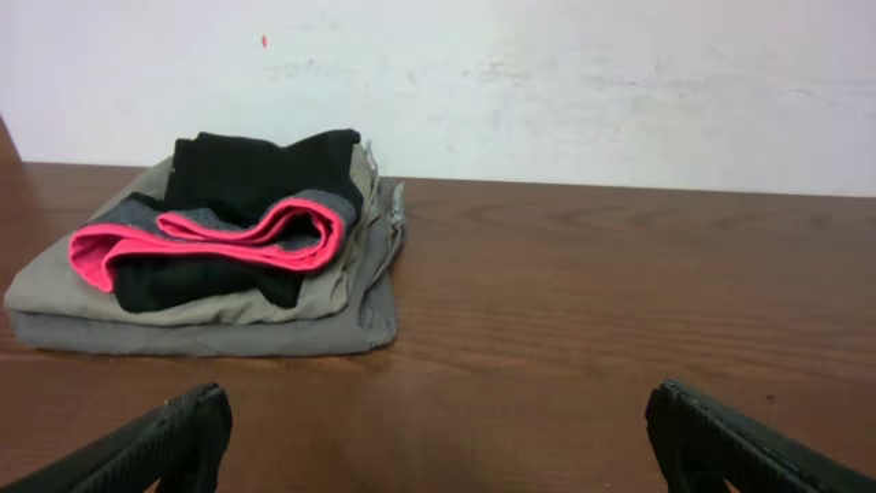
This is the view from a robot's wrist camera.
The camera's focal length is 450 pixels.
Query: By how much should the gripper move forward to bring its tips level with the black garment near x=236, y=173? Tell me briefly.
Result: Around 0.315 m to go.
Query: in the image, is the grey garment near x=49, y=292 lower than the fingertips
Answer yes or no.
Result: No.
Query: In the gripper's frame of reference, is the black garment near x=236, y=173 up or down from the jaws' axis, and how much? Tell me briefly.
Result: The gripper should go 0.044 m down.
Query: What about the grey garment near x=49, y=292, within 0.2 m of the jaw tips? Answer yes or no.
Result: no
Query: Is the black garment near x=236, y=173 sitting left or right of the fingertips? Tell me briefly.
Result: Left, I think.
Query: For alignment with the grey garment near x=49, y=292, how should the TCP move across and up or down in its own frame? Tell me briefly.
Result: Go 0.272 m left and 0.090 m down.
